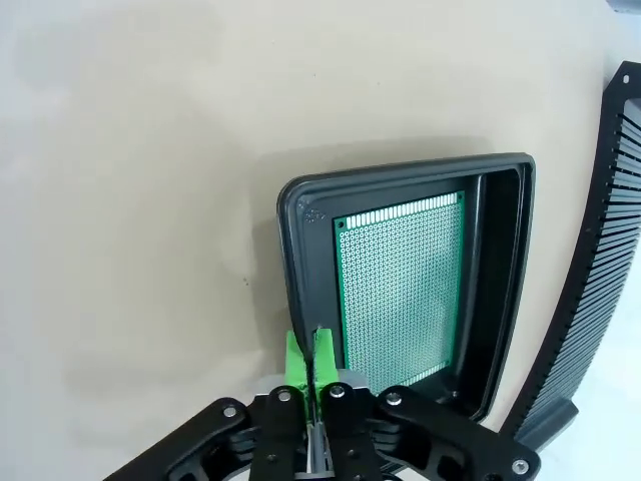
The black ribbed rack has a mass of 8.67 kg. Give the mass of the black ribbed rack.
8.67 kg
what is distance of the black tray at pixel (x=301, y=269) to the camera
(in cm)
About 11.7 cm
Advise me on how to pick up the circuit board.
Hold it gently by its edges.
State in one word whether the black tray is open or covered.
Open
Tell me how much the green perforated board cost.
The photo can't show what the board cost.
